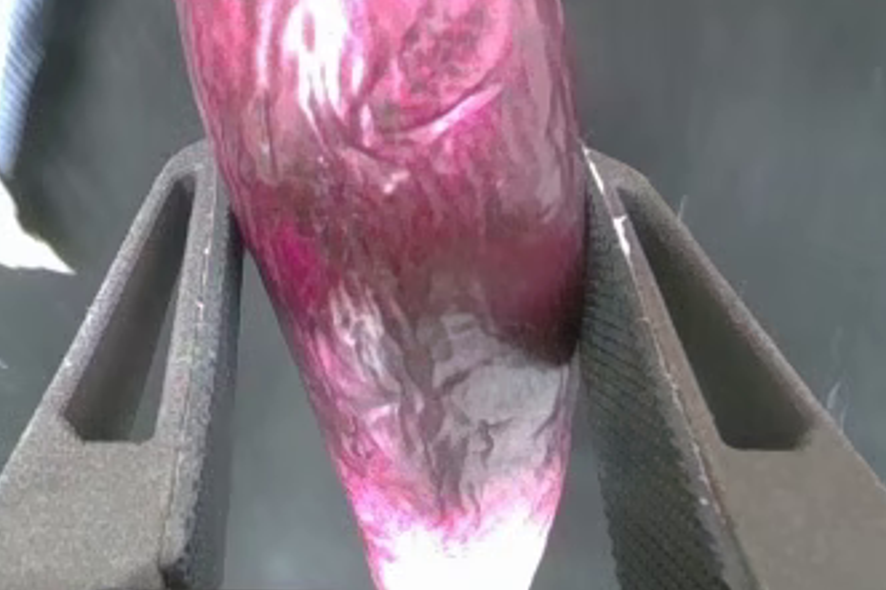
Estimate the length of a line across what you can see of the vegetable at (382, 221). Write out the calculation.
True size: about 4.1 cm
Opposite edges: (254, 259), (582, 163)
Size in pixels = sqrt((582 - 254)^2 + (259 - 163)^2) = 342 px
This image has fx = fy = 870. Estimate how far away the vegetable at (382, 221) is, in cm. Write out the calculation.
Distance from the camera = focal length * true size / size in pixels = 870 * 4.1 / 342 = 10.4 cm
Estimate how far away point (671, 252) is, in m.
0.106
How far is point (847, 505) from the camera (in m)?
0.076
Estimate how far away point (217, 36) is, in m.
0.093
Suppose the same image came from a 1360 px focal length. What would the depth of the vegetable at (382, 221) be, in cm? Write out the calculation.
Distance from the camera = focal length * true size / size in pixels = 1360 * 4.1 / 342 = 16.3 cm
